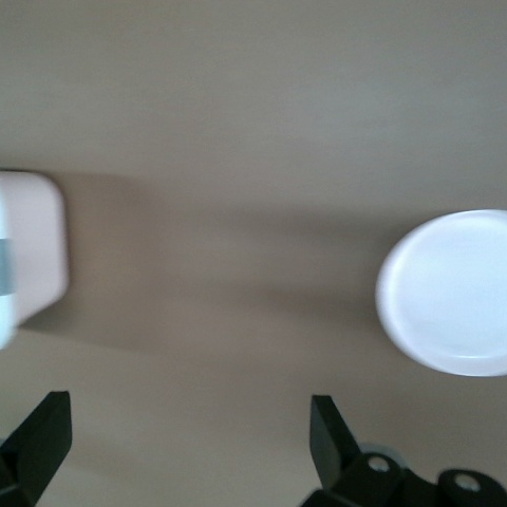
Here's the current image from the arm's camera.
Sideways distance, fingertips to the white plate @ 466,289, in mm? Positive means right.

282

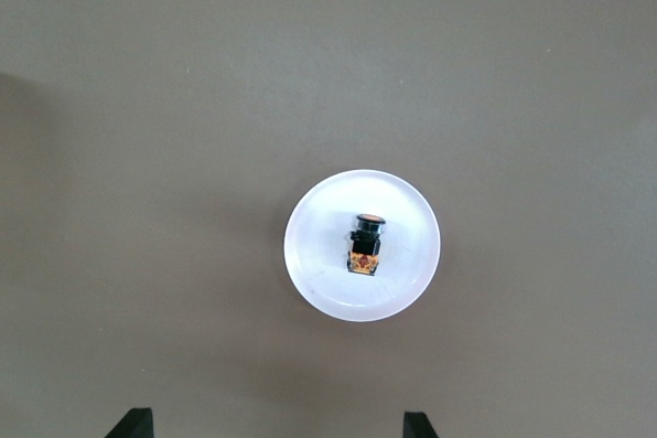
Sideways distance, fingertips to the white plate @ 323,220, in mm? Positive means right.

30

